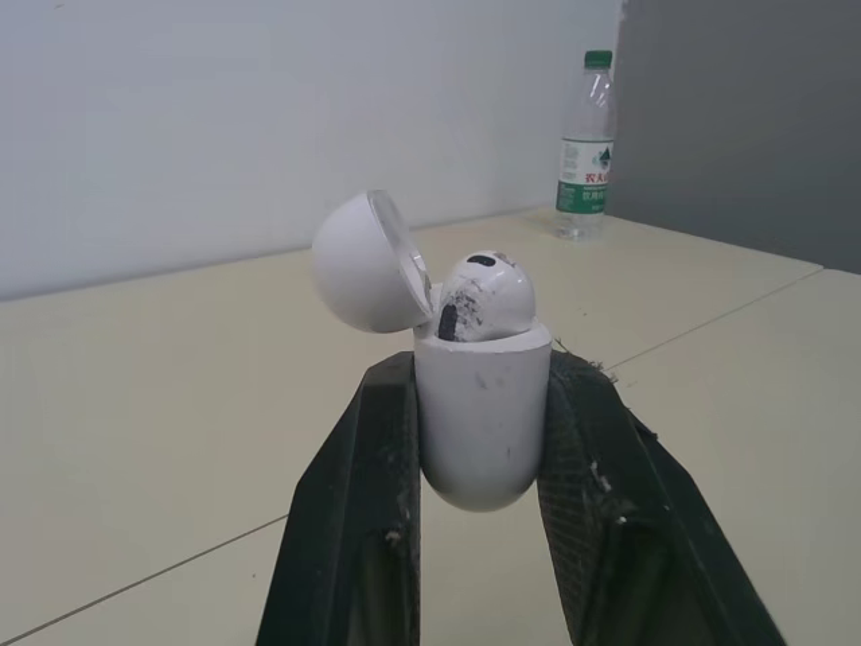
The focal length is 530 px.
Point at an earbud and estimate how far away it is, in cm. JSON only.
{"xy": [489, 295], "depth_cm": 7.5}
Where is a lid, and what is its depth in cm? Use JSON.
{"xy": [371, 281], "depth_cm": 7.3}
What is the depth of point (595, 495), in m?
0.062
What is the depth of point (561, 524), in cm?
7.2
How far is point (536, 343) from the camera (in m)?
0.075
